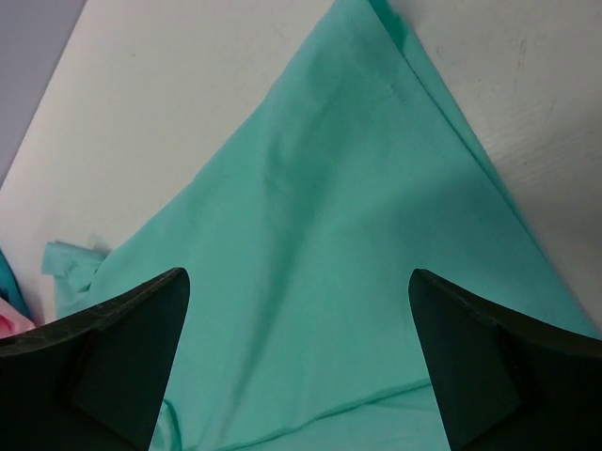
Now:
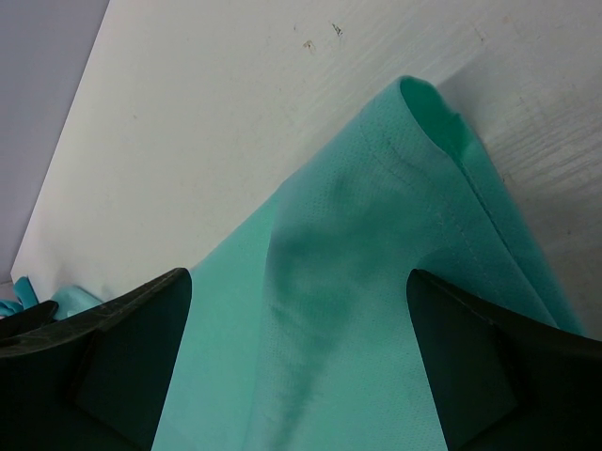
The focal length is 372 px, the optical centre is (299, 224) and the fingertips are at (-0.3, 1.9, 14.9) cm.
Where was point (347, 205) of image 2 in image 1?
[326, 85]
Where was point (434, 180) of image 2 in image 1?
[385, 59]
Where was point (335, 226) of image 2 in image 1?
[315, 106]
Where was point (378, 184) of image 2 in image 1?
[345, 61]
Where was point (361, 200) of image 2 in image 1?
[334, 77]
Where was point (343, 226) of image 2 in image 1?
[320, 103]
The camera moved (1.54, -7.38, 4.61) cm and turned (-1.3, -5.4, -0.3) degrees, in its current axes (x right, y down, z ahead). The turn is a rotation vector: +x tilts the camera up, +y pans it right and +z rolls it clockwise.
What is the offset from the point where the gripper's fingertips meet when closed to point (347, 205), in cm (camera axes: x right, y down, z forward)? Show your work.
Match in image 1: (326, 85)
Lens distortion: small
Without the rotation = (326, 85) rotated by (1.3, 5.4, 0.3) degrees = (363, 74)
Shift in y = 74 - 205 = -131 px
Pixels from centre = 74 - 224 = -150 px
Depth = (focal length * move down - pixels from centre * move ahead) / shift = (372 * (-7.38) - (-150) * 4.61) / (-131) = (-2745.36 - (-691.5)) / (-131) = -2053.86 / (-131) = 15.7 cm
Right of the camera = (x - centre x) * depth / focal length = (347 - 299) * 15.7 / 372 = 2.0 cm
Down from the camera = (y - centre y) * depth / focal length = (205 - 224) * 15.7 / 372 = -0.8 cm
Offset = (right, down, depth) - fingertips = (2.0, -0.8, 15.7) - (-0.3, 1.9, 14.9) = (2.3, -2.7, 0.8) cm
Would closing now pinch that exact spot? no
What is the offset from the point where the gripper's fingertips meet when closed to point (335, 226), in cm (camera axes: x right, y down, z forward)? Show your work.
Match in image 1: (315, 106)
Lens distortion: small
Without the rotation = (315, 106) rotated by (1.3, 5.4, 0.3) degrees = (351, 96)
Shift in y = 96 - 226 = -130 px
Pixels from centre = 96 - 224 = -128 px
Depth = (focal length * move down - pixels from centre * move ahead) / shift = (372 * (-7.38) - (-128) * 4.61) / (-130) = (-2745.36 - (-590.08)) / (-130) = -2155.28 / (-130) = 16.6 cm
Right of the camera = (x - centre x) * depth / focal length = (335 - 299) * 16.6 / 372 = 1.6 cm
Down from the camera = (y - centre y) * depth / focal length = (226 - 224) * 16.6 / 372 = 0.1 cm
Offset = (right, down, depth) - fingertips = (1.6, 0.1, 16.6) - (-0.3, 1.9, 14.9) = (1.9, -1.8, 1.7) cm
Would closing now pinch that exact spot? no
